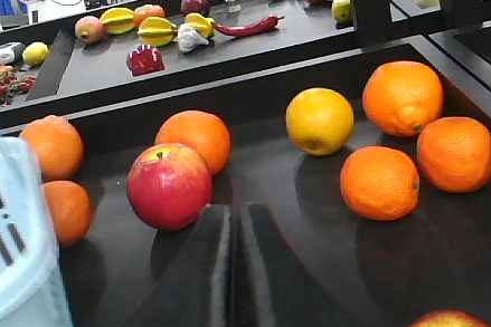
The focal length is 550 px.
sideways + vertical offset from gripper axis to the black display tray located at <490, 252>
[A] left: 23 cm; down: 22 cm
[B] left: 23 cm; up: 22 cm
[C] right: 23 cm; down: 22 cm
[D] right: 23 cm; up: 22 cm
C

I need the approach-axis distance from the fingertips to the black display tray located at <490, 252>.
[A] 30 cm
[B] 62 cm
A

